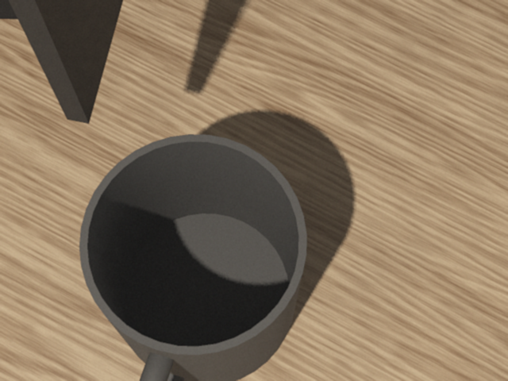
1. Which has the larger distance to the camera, the spot at (105, 213) or the spot at (463, 123)?
The spot at (463, 123).
2. Distance of the spot at (374, 299) relative to the spot at (211, 346)? No need to be exact.
13 cm.
3. Give me the difference in range between the spot at (410, 15) and the spot at (77, 50), the first being farther. No need to be exact.
20 cm.
4. how far apart the spot at (410, 15) and the spot at (105, 213)
No need to be exact.
21 cm.
5. Check whether the distance from the camera to the spot at (422, 37) exceeds 30 cm. Write 1 for yes and 0 for no.
1
6. What depth would a depth sensor at the camera report for the spot at (211, 346)? No need to be exact.
35 cm.
7. How far into the scene is the spot at (374, 299), counting from the camera? No need to be exact.
46 cm.
8. Report the point-to-point distance between the spot at (422, 37) and the spot at (463, 123). No need to be exact.
5 cm.
